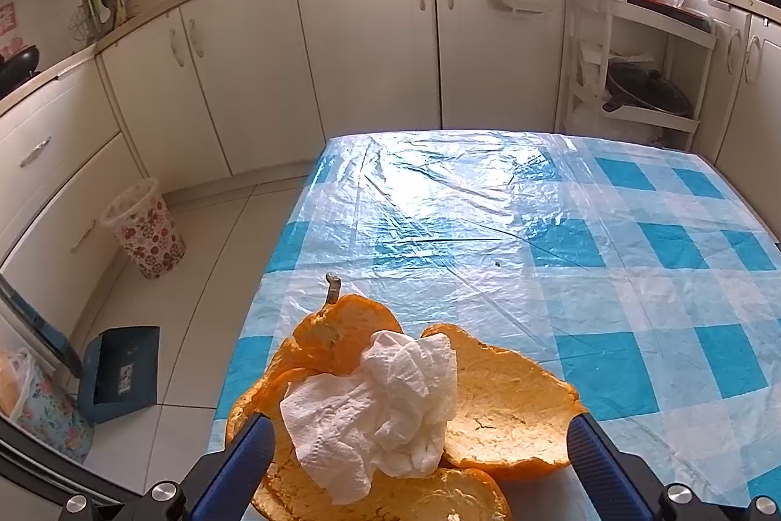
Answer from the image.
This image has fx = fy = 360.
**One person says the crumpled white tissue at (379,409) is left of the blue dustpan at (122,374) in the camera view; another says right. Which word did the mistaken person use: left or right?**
left

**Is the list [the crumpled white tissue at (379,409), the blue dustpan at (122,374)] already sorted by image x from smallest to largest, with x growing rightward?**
no

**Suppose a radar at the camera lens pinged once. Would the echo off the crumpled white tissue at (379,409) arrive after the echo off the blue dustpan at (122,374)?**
no

